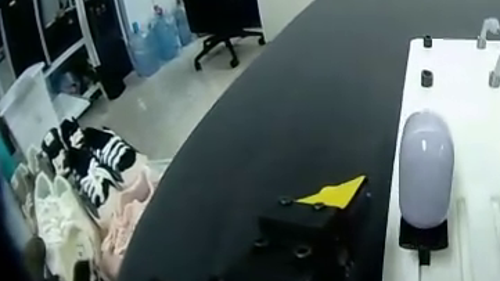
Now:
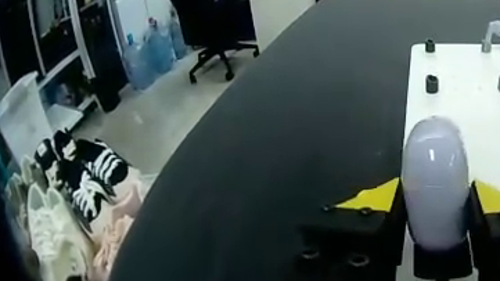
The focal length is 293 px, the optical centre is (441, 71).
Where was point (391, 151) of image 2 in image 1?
[386, 141]
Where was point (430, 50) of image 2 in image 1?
[427, 45]
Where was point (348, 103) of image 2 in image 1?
[349, 94]
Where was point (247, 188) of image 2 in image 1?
[256, 171]
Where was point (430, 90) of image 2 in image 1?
[425, 84]
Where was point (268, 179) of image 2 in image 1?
[275, 163]
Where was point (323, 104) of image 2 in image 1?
[326, 95]
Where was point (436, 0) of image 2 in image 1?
out of view
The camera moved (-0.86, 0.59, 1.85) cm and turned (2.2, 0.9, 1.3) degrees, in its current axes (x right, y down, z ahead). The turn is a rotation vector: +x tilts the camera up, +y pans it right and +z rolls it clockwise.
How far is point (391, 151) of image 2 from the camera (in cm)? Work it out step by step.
Same point in image 1: (386, 141)
Lens distortion: small
Corrected for the turn = (386, 141) rotated by (-2.2, -0.9, -1.3) degrees = (382, 155)
Disparity in x = 382 - 391 = -9 px, too small to triangulate
Depth: about 18.8 cm
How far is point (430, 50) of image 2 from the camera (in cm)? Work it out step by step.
Same point in image 1: (427, 45)
Lens distortion: small
Corrected for the turn = (427, 45) rotated by (-2.2, -0.9, -1.3) degrees = (422, 57)
Disparity in x = 422 - 430 = -8 px, too small to triangulate
Depth: about 30.6 cm
